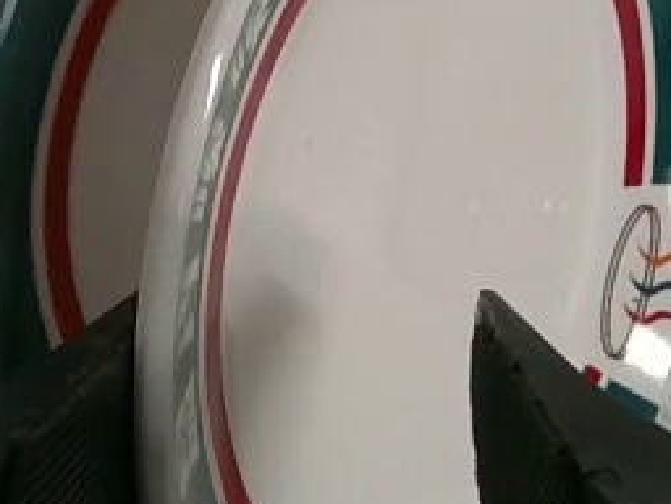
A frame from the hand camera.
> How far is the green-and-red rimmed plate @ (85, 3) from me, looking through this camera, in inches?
6 inches.
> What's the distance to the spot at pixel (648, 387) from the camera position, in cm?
Looks like 26 centimetres.
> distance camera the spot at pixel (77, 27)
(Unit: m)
About 0.16 metres from the camera.
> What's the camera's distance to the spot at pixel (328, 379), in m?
About 0.20 metres.
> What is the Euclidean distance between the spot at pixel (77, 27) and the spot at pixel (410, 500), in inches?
I'd say 5 inches.
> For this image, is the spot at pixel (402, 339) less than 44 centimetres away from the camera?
Yes
